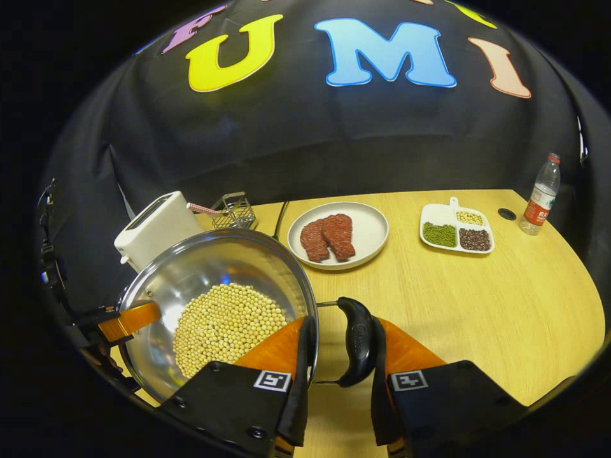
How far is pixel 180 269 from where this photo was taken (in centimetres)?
24.2

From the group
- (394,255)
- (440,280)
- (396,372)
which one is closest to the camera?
(396,372)

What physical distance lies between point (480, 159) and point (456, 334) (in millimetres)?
563

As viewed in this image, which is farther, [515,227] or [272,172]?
[272,172]

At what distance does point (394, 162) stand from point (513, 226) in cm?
37.9

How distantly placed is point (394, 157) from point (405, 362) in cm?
56.1

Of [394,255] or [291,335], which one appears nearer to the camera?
[291,335]

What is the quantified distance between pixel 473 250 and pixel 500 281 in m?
0.09

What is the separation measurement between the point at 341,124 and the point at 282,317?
516 mm

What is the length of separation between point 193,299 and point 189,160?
0.56m

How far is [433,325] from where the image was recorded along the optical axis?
0.708 feet

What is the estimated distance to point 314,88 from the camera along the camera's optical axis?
1.357ft

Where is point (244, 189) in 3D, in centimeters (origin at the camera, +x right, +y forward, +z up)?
(-20.9, 65.3, 14.9)

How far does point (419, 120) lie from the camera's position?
1.351ft

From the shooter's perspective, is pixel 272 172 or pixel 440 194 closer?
pixel 440 194

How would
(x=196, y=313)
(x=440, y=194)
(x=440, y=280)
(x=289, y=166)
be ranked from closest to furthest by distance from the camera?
(x=196, y=313)
(x=440, y=280)
(x=440, y=194)
(x=289, y=166)

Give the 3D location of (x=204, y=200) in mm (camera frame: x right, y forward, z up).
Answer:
(-373, 678, 119)

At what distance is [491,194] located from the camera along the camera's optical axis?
0.41 m

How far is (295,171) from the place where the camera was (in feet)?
1.92

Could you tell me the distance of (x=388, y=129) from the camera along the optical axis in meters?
0.45

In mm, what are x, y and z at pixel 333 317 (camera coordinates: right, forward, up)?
(36, 269, -146)

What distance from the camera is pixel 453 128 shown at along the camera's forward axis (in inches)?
15.36

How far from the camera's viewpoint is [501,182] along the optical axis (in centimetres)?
42.0
